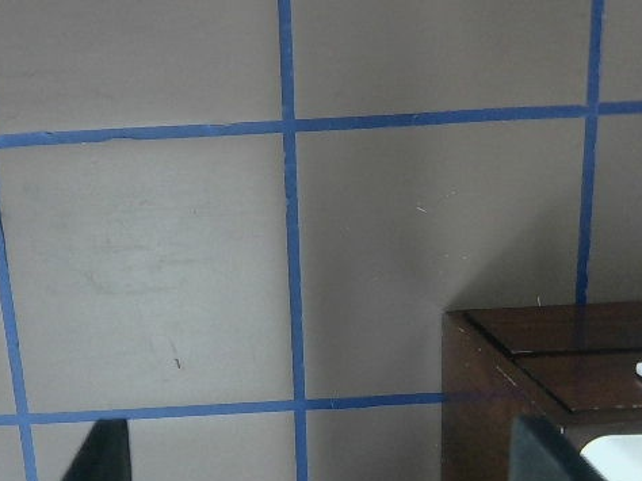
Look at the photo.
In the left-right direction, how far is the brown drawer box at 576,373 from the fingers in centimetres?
18.6 cm right
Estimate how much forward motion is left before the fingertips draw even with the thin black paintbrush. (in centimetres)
This image doesn't seem to have a thin black paintbrush in it.
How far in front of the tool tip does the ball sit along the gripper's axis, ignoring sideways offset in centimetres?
There isn't a ball in this view.
